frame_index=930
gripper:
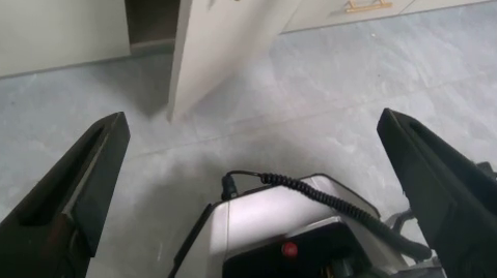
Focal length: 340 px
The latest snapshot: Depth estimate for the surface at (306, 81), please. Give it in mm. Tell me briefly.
1028 millimeters from the camera.

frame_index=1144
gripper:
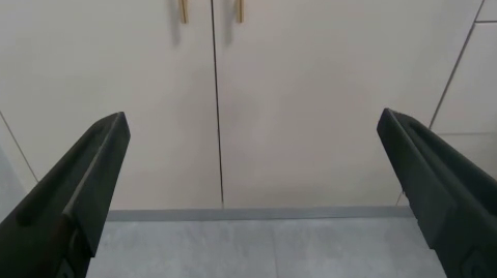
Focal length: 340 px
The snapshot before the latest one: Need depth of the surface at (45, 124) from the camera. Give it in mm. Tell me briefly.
I'd say 796 millimeters.

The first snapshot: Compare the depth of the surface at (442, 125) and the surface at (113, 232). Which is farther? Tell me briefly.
The surface at (442, 125) is further away.

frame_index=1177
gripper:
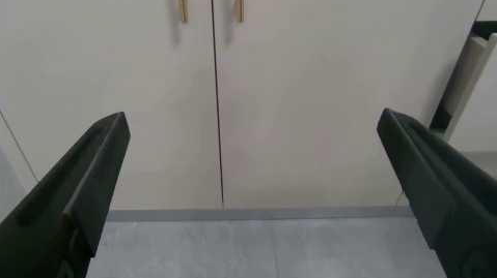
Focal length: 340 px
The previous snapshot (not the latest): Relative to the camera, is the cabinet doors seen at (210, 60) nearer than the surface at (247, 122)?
yes

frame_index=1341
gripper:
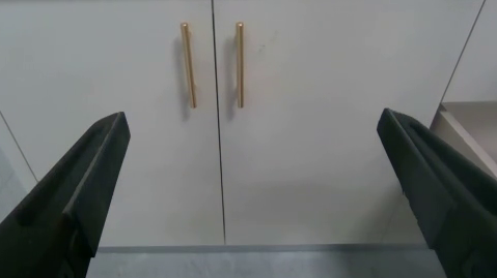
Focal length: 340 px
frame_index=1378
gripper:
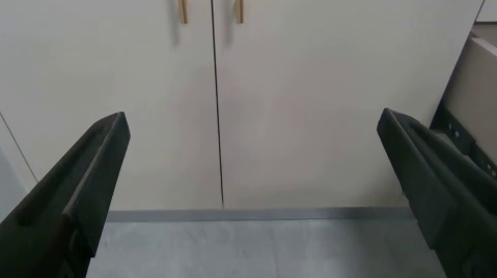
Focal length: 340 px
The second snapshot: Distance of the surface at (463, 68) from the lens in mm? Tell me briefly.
586 millimeters.

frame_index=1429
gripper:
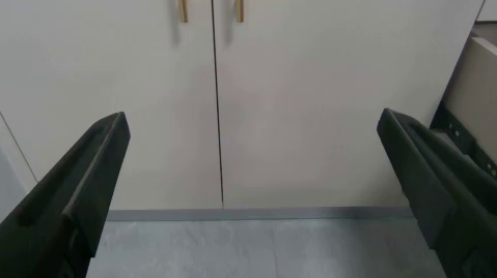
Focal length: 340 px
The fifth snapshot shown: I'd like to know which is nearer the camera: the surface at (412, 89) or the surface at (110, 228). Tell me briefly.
I'd say the surface at (412, 89).

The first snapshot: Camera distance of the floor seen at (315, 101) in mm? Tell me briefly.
Maybe 1023 millimeters.

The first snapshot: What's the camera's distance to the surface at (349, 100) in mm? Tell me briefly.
About 1058 millimeters.

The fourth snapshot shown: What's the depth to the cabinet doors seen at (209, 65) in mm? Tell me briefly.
551 millimeters, roughly.

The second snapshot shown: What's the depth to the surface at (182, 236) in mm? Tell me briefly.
Approximately 860 millimeters.

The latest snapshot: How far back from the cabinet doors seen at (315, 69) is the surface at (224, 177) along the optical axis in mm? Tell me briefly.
155 millimeters farther.

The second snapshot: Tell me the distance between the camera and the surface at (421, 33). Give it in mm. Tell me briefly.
541 millimeters, roughly.

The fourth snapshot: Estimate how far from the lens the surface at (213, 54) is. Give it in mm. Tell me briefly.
The surface at (213, 54) sits about 540 millimeters away.

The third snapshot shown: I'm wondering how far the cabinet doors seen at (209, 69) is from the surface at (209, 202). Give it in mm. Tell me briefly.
Best guess: 336 millimeters.

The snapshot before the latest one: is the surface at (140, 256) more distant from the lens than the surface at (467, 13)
yes

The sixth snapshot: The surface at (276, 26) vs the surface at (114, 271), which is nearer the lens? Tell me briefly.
The nearer one is the surface at (276, 26).

